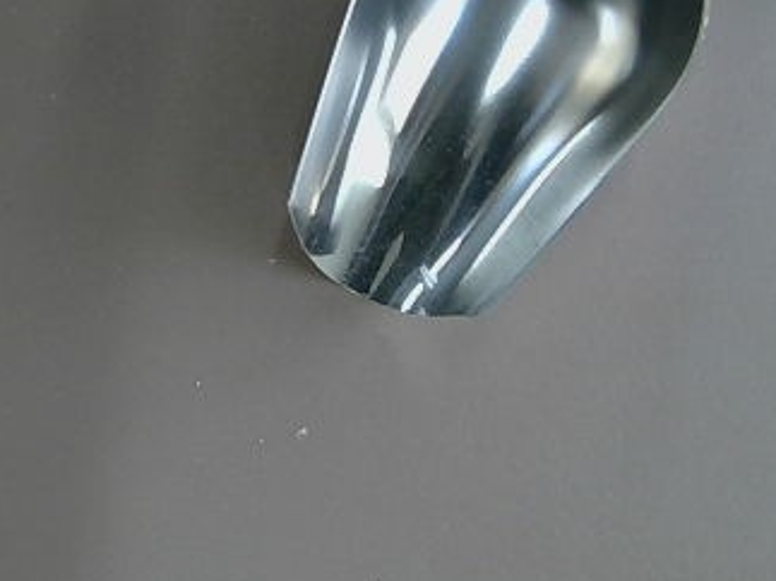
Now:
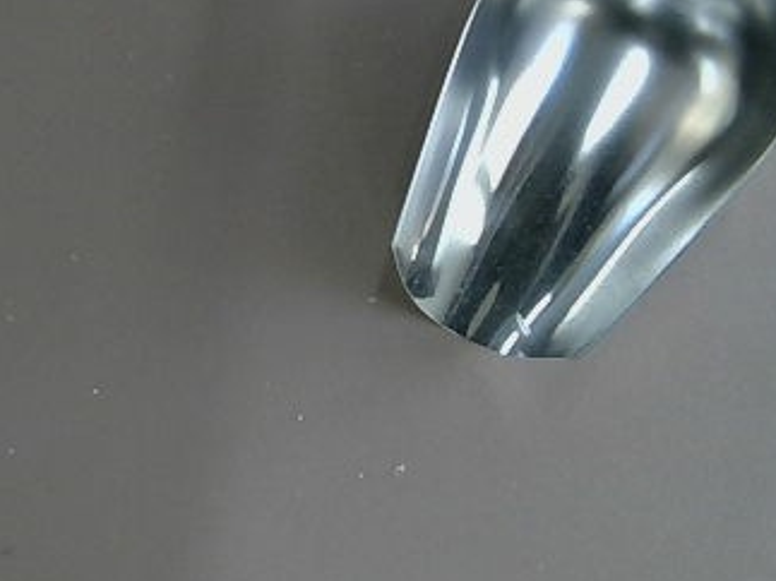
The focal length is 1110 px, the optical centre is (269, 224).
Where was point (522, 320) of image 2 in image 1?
[426, 272]
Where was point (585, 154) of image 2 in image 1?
[485, 106]
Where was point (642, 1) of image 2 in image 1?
out of view
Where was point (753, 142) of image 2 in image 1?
[653, 90]
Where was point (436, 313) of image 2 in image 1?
[335, 272]
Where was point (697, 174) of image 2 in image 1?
[598, 123]
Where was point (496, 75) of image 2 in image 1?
[393, 25]
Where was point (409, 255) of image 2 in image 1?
[307, 212]
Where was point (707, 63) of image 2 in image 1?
[607, 11]
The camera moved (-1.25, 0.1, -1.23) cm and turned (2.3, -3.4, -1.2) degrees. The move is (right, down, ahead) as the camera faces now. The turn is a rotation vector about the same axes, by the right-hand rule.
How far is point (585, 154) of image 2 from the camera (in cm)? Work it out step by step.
In image 1: (485, 106)
Lens distortion: small
Without the rotation = (485, 106) rotated by (-2.3, 3.4, 1.2) degrees = (555, 155)
Shift in x = 555 - 585 = -30 px
Pixels from centre = 555 - 269 = 286 px
Depth = (focal length * move right - pixels from centre * move ahead) / shift = (1110 * (-1.25) - 286 * (-1.23)) / (-30) = (-1387.5 - (-351.78)) / (-30) = -1035.72 / (-30) = 34.5 cm
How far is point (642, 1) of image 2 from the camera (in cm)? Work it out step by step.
In image 1: out of view, so can't triangulate
Depth by eye ~ 34.1 cm
